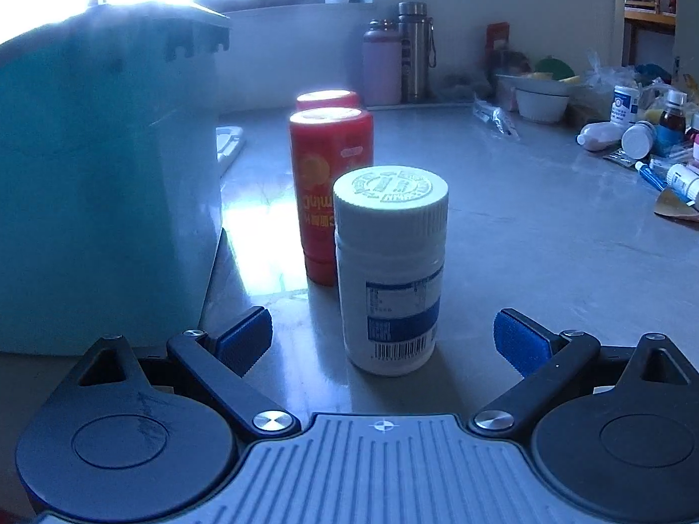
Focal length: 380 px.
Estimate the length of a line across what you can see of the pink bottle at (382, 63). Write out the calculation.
Actual size ~ 8.0 cm
Edges: (363, 63), (401, 63)
Size in pixels = 401 - 363 = 38 px
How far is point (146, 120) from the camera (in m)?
0.13
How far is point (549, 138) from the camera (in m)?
0.58
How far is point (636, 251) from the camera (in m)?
0.27
